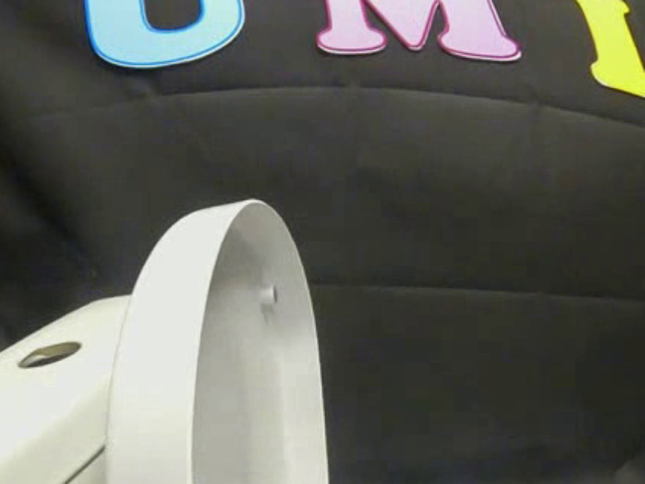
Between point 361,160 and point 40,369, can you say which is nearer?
point 40,369

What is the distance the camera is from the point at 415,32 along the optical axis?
2.556 feet

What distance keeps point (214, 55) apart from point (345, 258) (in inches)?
17.37

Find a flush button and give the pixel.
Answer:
(49,354)

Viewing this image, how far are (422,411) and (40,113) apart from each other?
928mm

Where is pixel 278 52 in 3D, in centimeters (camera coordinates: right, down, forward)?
(-5.0, -36.5, 77.4)

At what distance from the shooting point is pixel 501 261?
818 mm

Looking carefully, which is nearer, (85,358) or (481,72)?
(85,358)

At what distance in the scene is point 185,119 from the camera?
77.9 cm

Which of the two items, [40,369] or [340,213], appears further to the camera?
[340,213]

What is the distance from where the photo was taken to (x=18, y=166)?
30.69 inches

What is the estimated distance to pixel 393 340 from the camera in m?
0.833

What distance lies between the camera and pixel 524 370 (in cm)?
84.9

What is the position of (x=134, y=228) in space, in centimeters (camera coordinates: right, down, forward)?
(-30.7, -3.5, 79.2)

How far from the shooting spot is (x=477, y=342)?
838 mm

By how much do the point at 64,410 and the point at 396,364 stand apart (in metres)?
0.708

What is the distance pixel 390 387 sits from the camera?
2.777ft

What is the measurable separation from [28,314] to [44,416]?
765 millimetres
